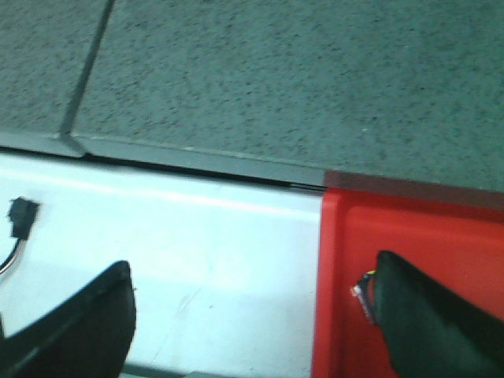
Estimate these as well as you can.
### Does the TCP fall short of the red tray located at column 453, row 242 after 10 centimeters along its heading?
Yes.

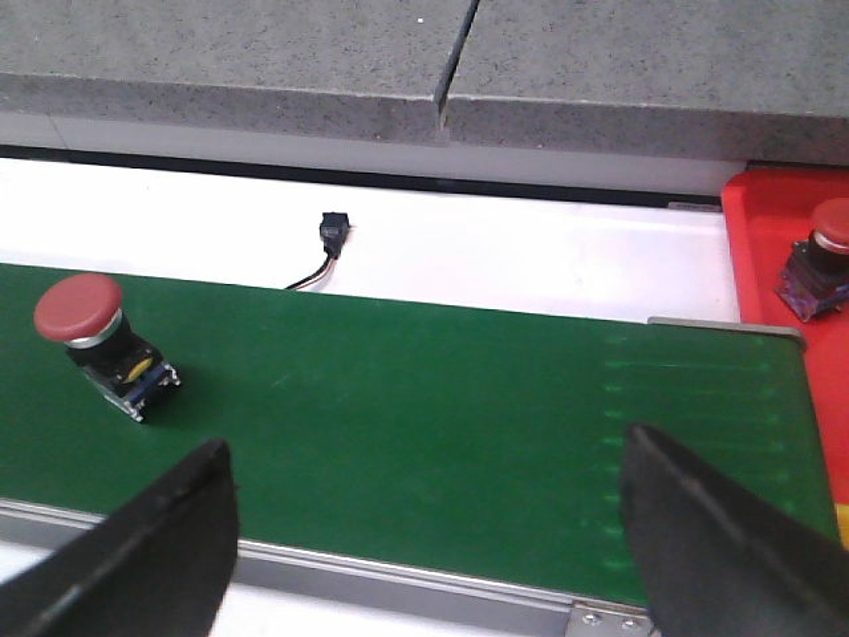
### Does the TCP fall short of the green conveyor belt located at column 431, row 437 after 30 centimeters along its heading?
No.

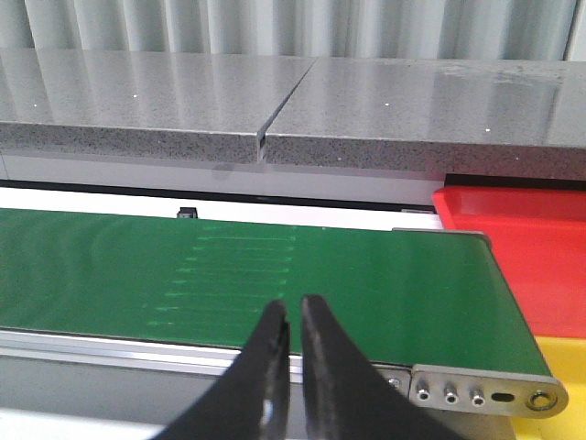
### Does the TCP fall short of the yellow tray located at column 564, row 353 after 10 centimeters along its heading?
Yes.

